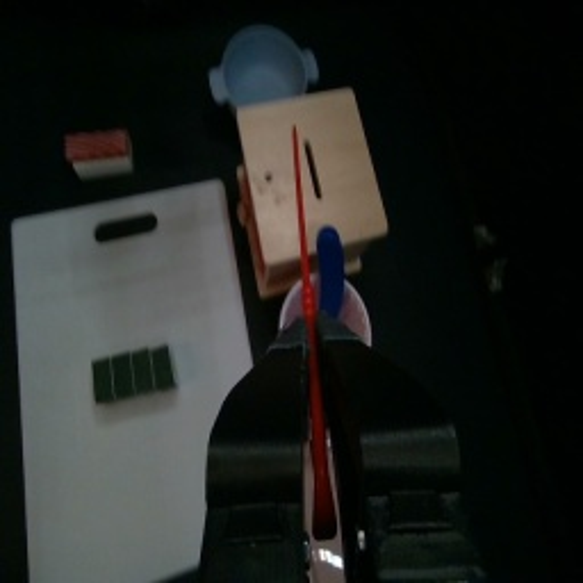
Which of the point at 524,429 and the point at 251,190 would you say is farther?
the point at 524,429

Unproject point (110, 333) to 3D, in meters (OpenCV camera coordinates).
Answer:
(-0.232, 0.039, 0.447)

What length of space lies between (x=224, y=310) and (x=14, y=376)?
0.25 meters

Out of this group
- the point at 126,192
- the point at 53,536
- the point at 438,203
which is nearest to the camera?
the point at 53,536

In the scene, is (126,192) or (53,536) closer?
(53,536)

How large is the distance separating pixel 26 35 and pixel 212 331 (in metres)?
0.41

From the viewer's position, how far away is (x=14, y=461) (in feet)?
1.33

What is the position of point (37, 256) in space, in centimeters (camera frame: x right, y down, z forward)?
(-32.7, -3.4, 45.0)

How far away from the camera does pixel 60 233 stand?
1.506 feet

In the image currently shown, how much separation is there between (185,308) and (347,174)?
24.3 centimetres

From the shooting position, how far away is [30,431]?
413mm

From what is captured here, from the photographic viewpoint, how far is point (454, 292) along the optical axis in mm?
536

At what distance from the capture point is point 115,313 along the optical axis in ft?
1.49

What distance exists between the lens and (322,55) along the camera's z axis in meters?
0.58

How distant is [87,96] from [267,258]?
0.34 metres

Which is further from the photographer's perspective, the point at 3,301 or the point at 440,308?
the point at 440,308

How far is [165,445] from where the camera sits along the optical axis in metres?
0.43

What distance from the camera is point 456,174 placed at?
0.57 m

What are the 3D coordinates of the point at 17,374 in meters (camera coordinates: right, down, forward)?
(-0.331, 0.074, 0.421)

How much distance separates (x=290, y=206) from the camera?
0.40m

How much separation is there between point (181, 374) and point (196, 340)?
0.124ft

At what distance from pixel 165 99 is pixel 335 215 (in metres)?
0.30

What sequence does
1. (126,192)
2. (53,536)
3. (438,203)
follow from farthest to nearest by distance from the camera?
1. (438,203)
2. (126,192)
3. (53,536)
